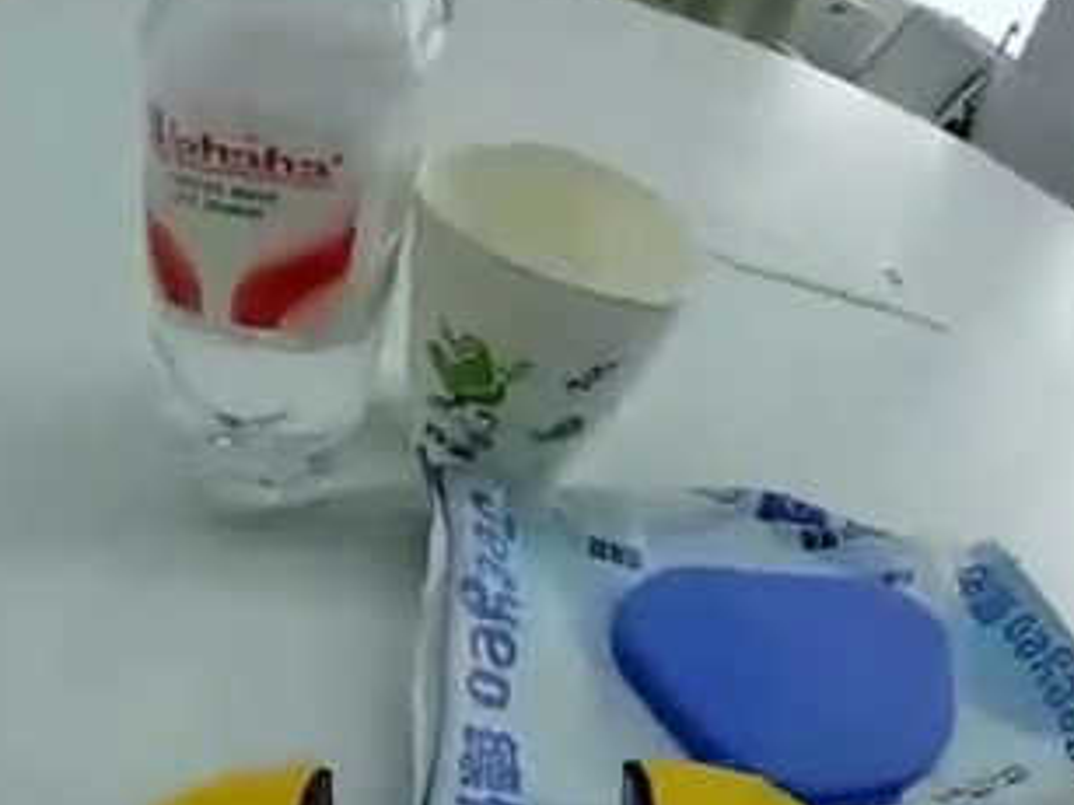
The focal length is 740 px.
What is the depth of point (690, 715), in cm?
15.8
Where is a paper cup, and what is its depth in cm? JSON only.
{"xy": [537, 334], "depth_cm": 16.0}
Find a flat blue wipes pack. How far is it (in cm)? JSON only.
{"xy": [771, 677], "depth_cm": 17.0}
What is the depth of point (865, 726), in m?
0.161
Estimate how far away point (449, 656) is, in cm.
15.2
